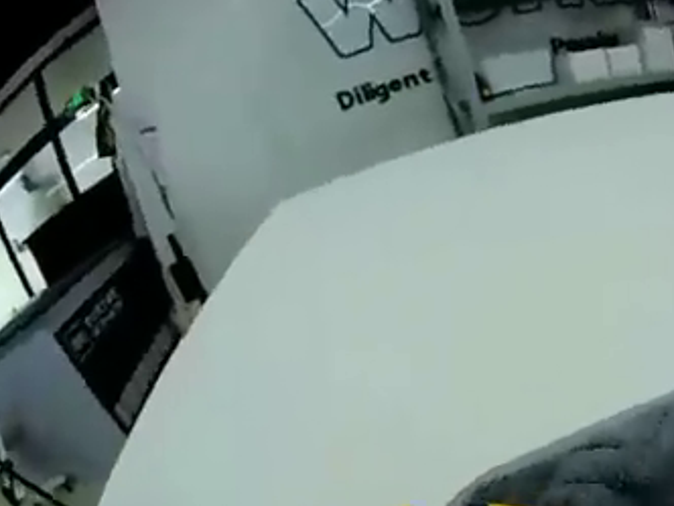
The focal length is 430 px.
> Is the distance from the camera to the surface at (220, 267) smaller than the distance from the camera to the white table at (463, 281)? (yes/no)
no
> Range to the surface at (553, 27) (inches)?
82.9
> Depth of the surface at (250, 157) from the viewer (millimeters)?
2324
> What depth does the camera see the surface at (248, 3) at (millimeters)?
2095
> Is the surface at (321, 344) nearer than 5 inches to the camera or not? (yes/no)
no
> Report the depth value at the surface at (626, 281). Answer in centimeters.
18.7
